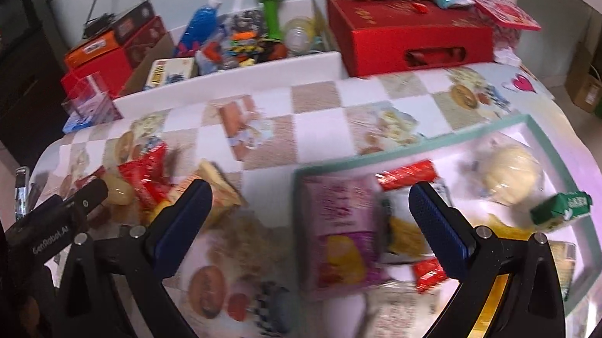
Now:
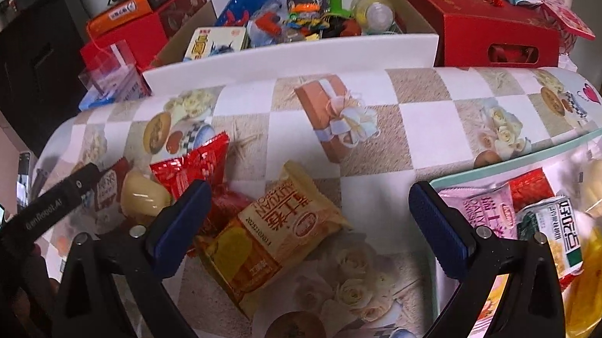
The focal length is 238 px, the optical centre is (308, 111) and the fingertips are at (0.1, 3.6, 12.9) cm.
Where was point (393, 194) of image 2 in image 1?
[280, 182]
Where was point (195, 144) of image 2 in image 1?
[148, 152]
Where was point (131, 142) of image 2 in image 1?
[106, 155]
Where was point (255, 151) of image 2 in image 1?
[187, 155]
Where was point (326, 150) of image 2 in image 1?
[233, 152]
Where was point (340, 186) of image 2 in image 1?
[241, 177]
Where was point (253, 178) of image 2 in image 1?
[185, 174]
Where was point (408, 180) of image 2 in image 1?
[293, 172]
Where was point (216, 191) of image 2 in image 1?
[159, 182]
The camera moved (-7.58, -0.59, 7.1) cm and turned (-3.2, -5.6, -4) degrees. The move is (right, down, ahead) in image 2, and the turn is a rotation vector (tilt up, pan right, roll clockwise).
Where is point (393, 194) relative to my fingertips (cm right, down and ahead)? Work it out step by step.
Match in image 1: (280, 182)
Lens distortion: too large to triangulate
Depth ~ 16.5 cm
Right of the camera ~ 6.5 cm
Down from the camera ~ 6.3 cm
Offset = (right, down, depth) - fingertips = (6.5, 6.3, 16.5) - (0.1, 3.6, 12.9) = (6.4, 2.7, 3.6) cm
Would the fingertips close on that exact spot? no
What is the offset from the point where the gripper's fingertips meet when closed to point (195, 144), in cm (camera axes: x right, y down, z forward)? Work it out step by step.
Match in image 1: (148, 152)
Lens distortion: too large to triangulate
Depth ~ 21.3 cm
Right of the camera ~ -11.1 cm
Down from the camera ~ 3.2 cm
Offset = (right, down, depth) - fingertips = (-11.1, 3.2, 21.3) - (0.1, 3.6, 12.9) = (-11.2, -0.4, 8.4) cm
Would the fingertips close on that exact spot? no
